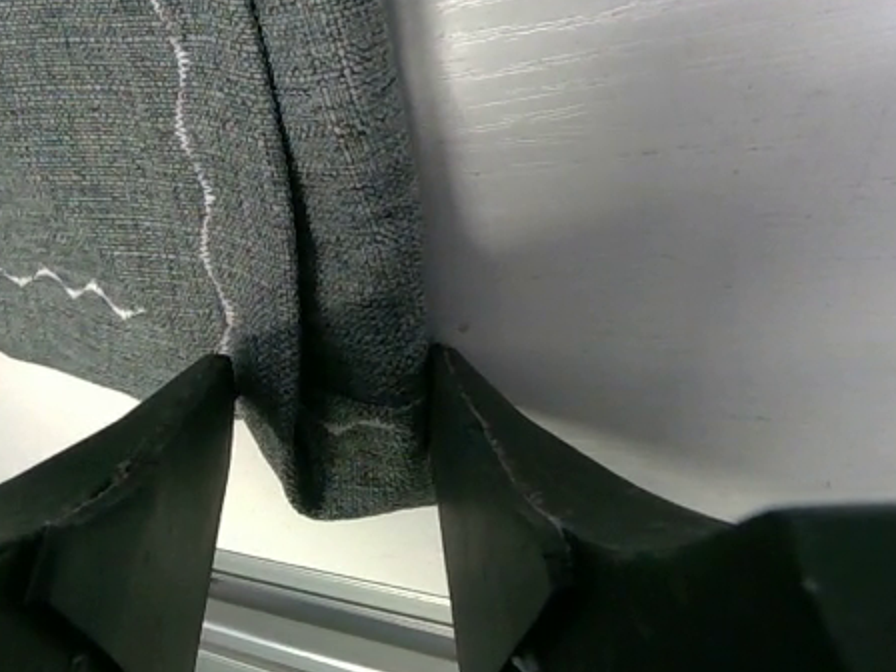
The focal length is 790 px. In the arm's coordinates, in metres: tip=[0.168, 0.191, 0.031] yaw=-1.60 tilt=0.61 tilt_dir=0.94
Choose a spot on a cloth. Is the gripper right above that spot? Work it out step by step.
Cloth: pixel (59, 107)
Going straight down, the gripper lands at: (330, 369)
Offset right in the image ≈ -0.064 m
Offset up in the image ≈ 0.041 m
Image right, in the arm's axes = (cos(yaw), sin(yaw)) = (cos(-1.60), sin(-1.60)) = (-0.029, -1.000)
Image up, in the arm's axes = (-sin(yaw), cos(yaw)) = (1.000, -0.029)
Move = offset right × image right + offset up × image up = -0.064 × (-0.029, -1.000) + 0.041 × (1.000, -0.029) = (0.043, 0.063) m
Target = tip + move = (0.168, 0.191) + (0.043, 0.063) = (0.211, 0.254) m
Length of the move = √(0.043² + 0.063²) = 0.076 m
Lined up (within 0.02 m)? 0.076 ≥ 0.02, so no
